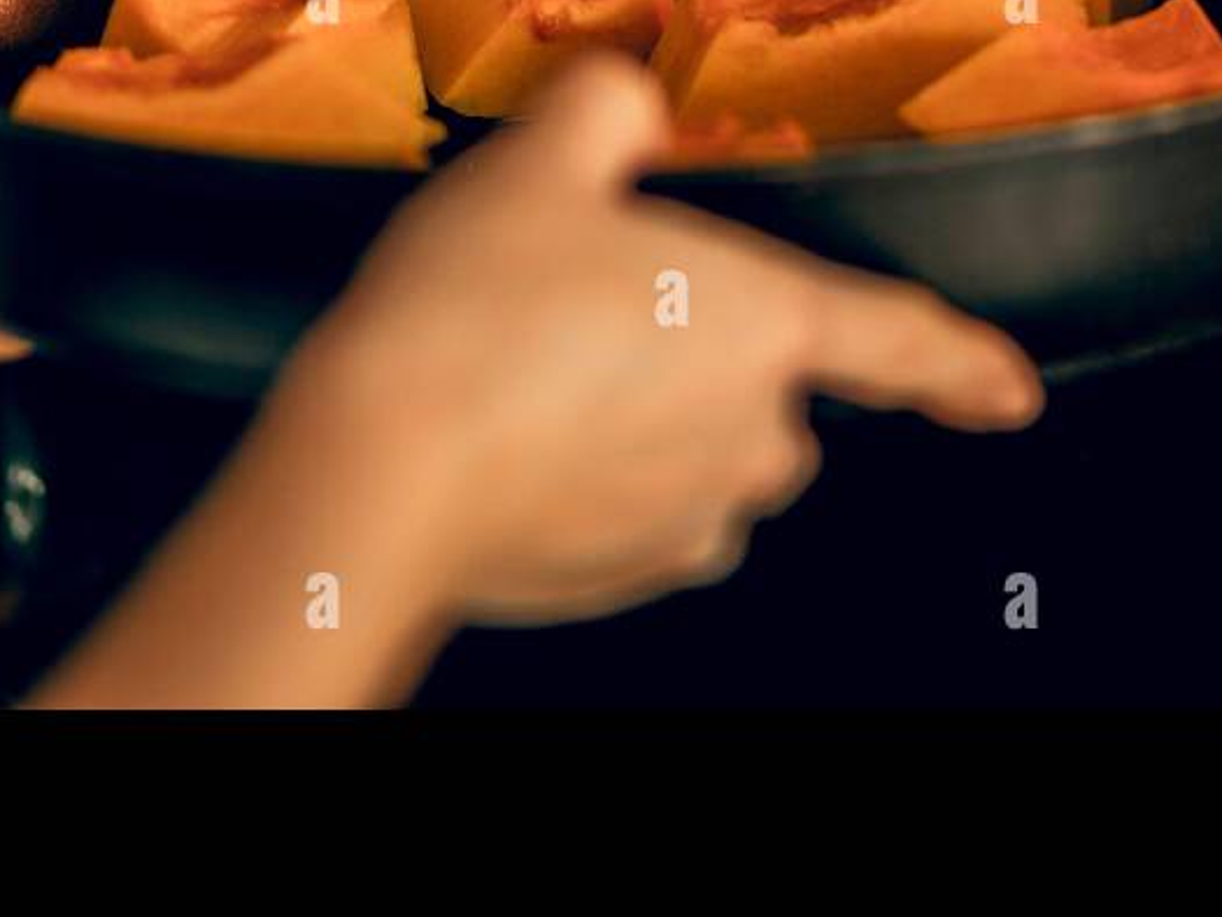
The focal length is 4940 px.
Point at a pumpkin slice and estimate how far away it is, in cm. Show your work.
Pixel: (238, 101)
Edge pixels: (17, 91), (441, 124)
Span in the image = sqrt((441 - 17)^2 + (124 - 91)^2) = 425 px
Physical span: about 7.6 cm
Depth = focal length * physical span / span in the image = 4940 * 7.6 / 425 = 88.3 cm
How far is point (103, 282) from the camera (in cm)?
81.2
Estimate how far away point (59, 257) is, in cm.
81.3
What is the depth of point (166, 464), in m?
1.085
